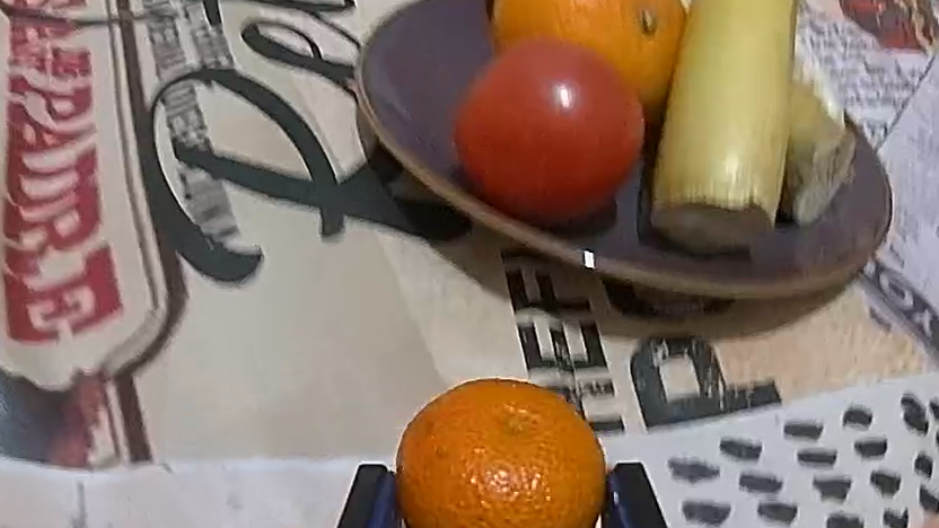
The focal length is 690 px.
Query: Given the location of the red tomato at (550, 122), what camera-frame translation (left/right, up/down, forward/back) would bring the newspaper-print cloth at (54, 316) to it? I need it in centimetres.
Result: 14.0 to the right, 4.7 up and 0.5 back
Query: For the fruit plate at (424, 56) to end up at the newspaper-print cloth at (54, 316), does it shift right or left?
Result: left
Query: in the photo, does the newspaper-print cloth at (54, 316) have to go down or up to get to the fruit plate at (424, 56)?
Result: up
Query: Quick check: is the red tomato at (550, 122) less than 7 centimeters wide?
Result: Yes.
